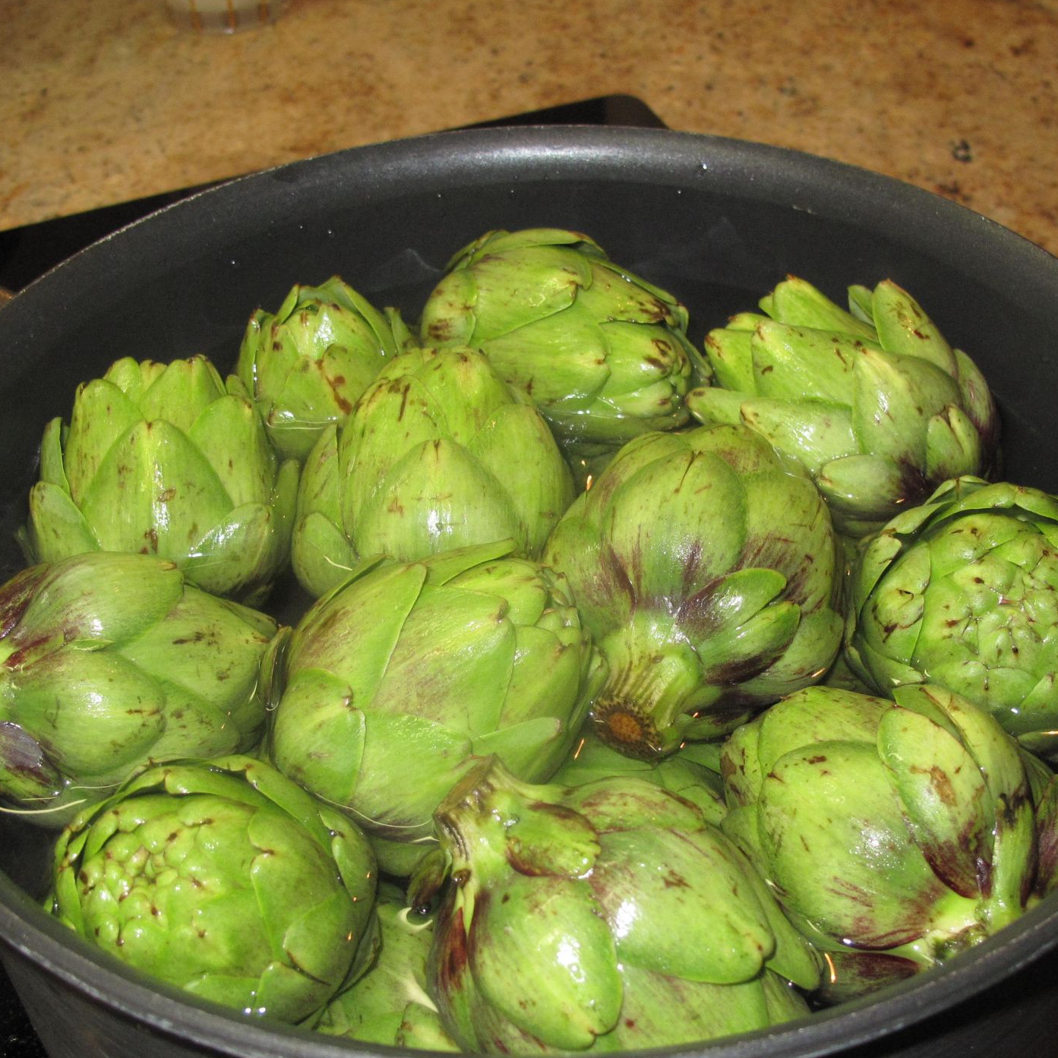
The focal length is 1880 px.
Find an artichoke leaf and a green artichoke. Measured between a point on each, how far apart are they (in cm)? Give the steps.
Artichoke leaf: pixel (549, 964), depth ≈ 39.5 cm
Green artichoke: pixel (600, 923), depth ≈ 39.9 cm
Difference in the image plane ≈ 1.3 cm
Depth difference = 39.9 - 39.5 = 0.4 cm
Distance = √(difference in the image plane² + depth difference²) = √(1.3² + 0.4²) = 1.4 cm
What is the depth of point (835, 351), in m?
0.514
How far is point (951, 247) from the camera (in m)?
0.504
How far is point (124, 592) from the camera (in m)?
0.462
